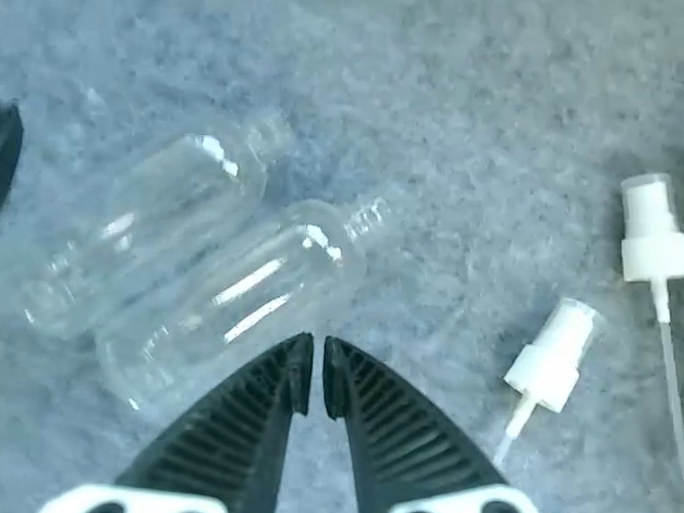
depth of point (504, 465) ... 19 centimeters
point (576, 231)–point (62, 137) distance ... 22 centimeters
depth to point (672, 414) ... 19 centimeters
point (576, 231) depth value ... 20 centimeters
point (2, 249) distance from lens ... 20 centimeters
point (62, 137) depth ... 21 centimeters
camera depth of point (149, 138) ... 21 centimeters
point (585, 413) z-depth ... 20 centimeters
